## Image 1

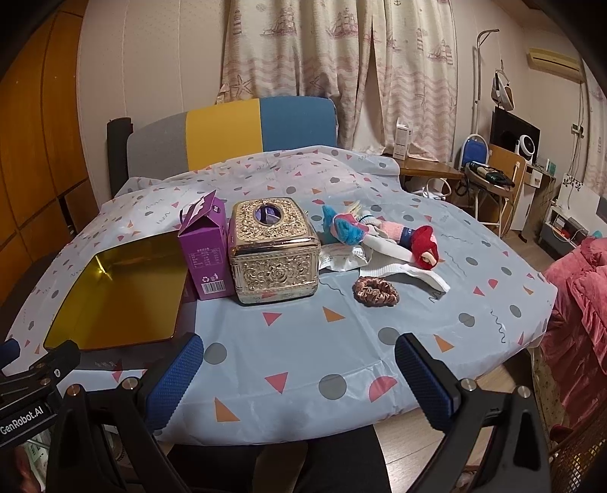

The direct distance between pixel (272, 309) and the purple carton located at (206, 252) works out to 12.3 cm.
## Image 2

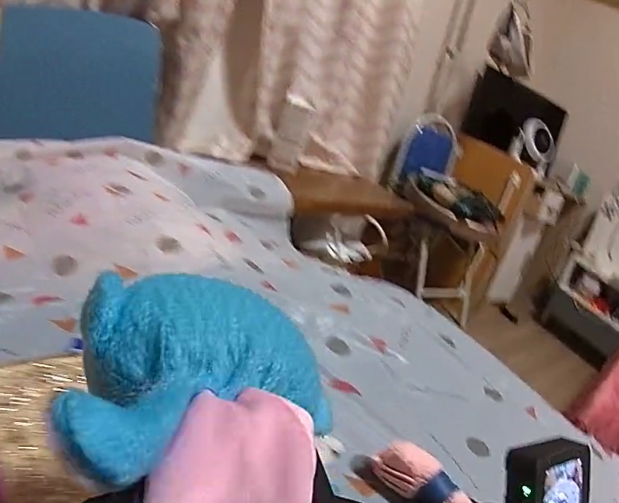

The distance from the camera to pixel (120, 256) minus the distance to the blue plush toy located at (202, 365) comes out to 47.3 cm.
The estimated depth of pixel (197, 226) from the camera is 70.7 cm.
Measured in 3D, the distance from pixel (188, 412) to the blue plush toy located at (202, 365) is 1.5 cm.
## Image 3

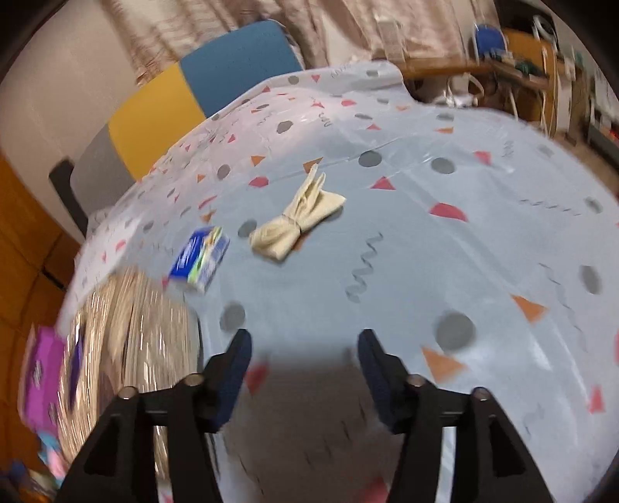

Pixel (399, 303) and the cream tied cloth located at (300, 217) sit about 12.3 cm from each other.
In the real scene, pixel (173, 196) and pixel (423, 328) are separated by 56.2 cm, point to point.
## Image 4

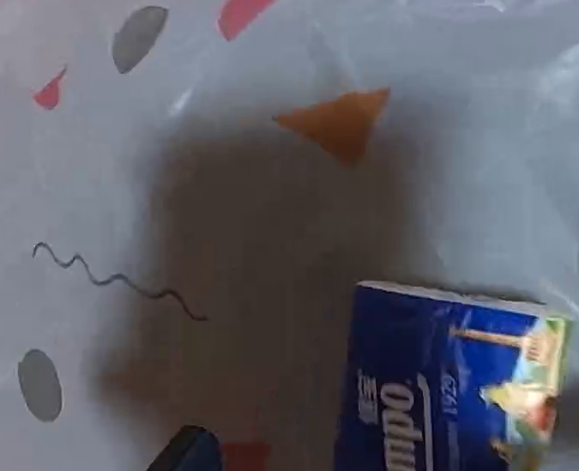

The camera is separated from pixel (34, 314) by 21.1 cm.
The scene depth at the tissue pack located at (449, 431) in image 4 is 11.4 cm.
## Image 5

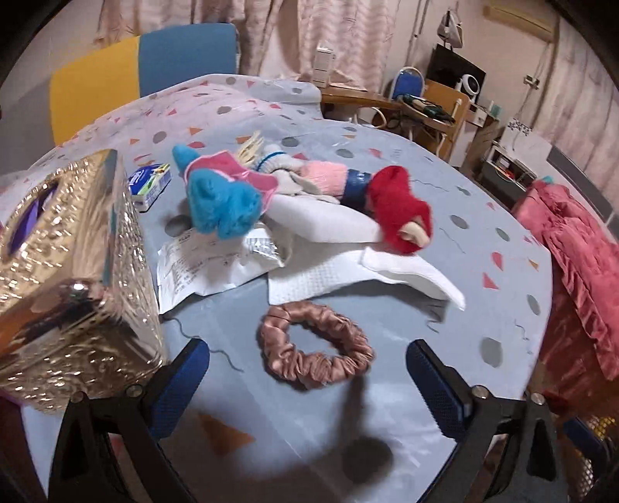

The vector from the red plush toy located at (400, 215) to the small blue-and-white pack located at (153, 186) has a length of 27.0 cm.
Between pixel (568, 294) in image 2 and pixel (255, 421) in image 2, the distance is 277.0 cm.
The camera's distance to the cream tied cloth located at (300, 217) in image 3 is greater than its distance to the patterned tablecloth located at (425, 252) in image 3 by 4.6 cm.
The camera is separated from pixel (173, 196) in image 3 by 48.7 cm.
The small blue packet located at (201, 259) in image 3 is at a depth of 24.4 cm.
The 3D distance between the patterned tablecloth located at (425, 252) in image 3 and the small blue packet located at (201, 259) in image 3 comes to 22.4 cm.
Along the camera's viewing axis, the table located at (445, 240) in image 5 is 25.2 cm out.
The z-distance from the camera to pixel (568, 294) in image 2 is 243.2 cm.
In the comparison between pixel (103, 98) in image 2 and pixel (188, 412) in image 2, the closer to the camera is pixel (188, 412) in image 2.
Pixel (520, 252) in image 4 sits 13.3 cm from the camera.
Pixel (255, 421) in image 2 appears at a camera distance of 10.2 cm.
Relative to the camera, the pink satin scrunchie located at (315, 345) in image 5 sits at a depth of 15.5 cm.
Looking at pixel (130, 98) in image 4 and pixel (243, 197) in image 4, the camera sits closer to pixel (243, 197) in image 4.
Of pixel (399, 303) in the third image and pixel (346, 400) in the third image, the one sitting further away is pixel (399, 303) in the third image.
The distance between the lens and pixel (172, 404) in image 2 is 10.2 cm.
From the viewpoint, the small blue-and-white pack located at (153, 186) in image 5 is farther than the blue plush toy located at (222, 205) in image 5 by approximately 10.9 cm.
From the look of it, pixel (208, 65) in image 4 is 18.0 cm from the camera.
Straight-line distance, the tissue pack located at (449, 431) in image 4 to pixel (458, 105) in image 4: 9.0 cm.
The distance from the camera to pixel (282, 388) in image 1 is 23.3 cm.
